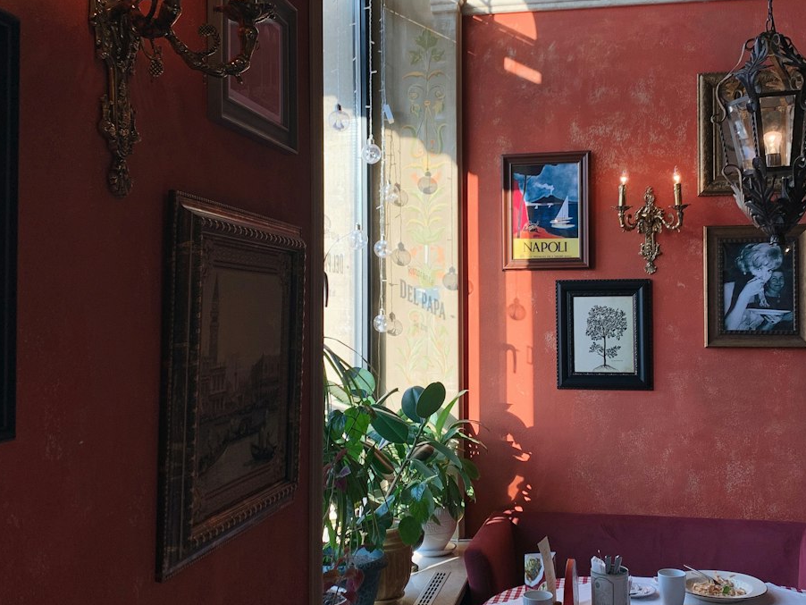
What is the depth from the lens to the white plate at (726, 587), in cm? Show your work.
Edges: (685, 582), (767, 591)
True span parallel to the image plane ≈ 26.4 cm
Span in pixels = √((767 − 685)² + (591 − 582)²) = 82 px
Focal length ≈ 870 px
Distance = focal length × true span ÷ span in pixels = 870 × 26.4 ÷ 82 = 280.1 cm
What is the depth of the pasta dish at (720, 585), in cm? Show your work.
Edges: (686, 585), (745, 590)
True span parallel to the image plane ≈ 19.2 cm
Span in pixels = √((745 − 686)² + (590 − 585)²) = 59 px
Distance = focal length × true span ÷ span in pixels = 870 × 19.2 ÷ 59 = 283.1 cm
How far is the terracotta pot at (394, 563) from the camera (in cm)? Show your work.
Edges: (395, 529), (386, 604)
True span parallel to the image plane ≈ 26.1 cm
Span in pixels = √((395 − 386)² + (604 − 529)²) = 76 px
Distance = focal length × true span ÷ span in pixels = 870 × 26.1 ÷ 76 = 298.8 cm
